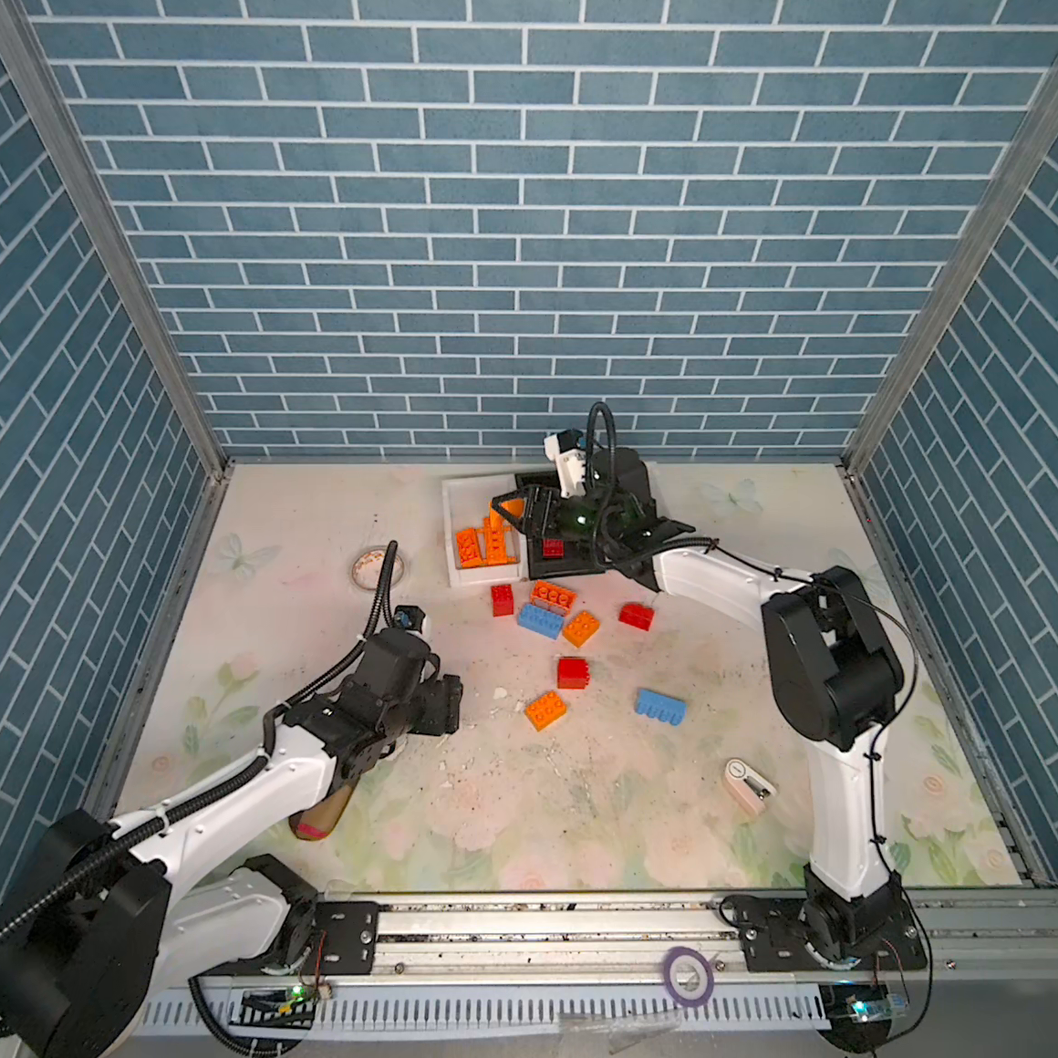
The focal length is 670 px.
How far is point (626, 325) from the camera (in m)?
1.049
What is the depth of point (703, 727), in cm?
92.1
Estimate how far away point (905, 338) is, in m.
1.075
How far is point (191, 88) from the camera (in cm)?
80.0
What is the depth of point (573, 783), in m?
0.866
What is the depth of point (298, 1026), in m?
0.728
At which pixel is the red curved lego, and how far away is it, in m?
(629, 614), 1.005 m
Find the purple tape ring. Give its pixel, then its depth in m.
(689, 978), 0.730 m
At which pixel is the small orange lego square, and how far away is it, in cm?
(582, 627), 99.3 cm
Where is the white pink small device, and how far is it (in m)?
(747, 784), 0.848 m
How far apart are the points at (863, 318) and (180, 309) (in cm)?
105.7
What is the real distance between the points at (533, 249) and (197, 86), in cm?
45.3
